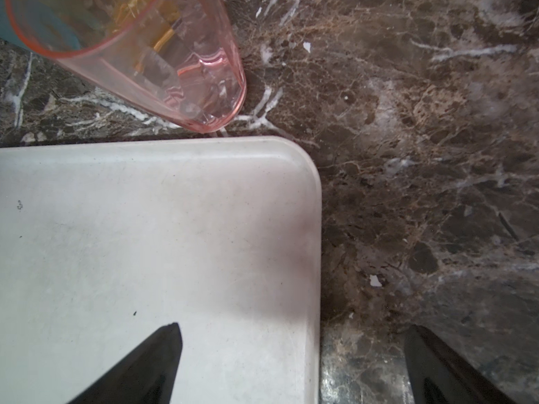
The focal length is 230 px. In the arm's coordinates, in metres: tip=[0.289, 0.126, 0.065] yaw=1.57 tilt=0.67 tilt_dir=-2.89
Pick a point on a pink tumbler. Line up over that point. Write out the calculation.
Pink tumbler: at (163, 54)
Spot straight below the gripper: (306, 310)
Error right in the picture ≈ -0.051 m
Error up in the picture ≈ 0.108 m
Picture right, in the arm's axes = (cos(yaw), sin(yaw)) = (cos(1.57), sin(1.57)) = (0.001, 1.000)
Picture up, in the arm's axes = (-sin(yaw), cos(yaw)) = (-1.000, 0.001)
Move = error right × picture right + error up × picture up = -0.051 × (0.001, 1.000) + 0.108 × (-1.000, 0.001) = (-0.108, -0.051) m
New position = tip + move = (0.289, 0.126) + (-0.108, -0.051) = (0.181, 0.075) m
Distance to move = √((-0.108)² + (-0.051)²) = 0.119 m
Lined up already (within 0.02 m)? 0.119 ≥ 0.02, so no
